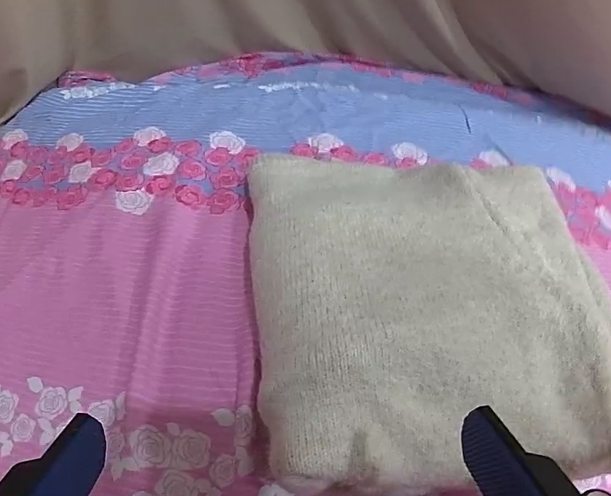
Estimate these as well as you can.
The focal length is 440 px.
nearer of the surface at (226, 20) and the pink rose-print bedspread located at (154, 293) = The pink rose-print bedspread located at (154, 293)
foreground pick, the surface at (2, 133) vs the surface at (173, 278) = The surface at (173, 278)
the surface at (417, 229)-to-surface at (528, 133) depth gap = 23.3 cm
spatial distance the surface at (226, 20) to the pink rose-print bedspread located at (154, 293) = 39.3 cm
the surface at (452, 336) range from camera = 22.5 cm
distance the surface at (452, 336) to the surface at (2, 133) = 58.3 cm
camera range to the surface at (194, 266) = 33.4 cm
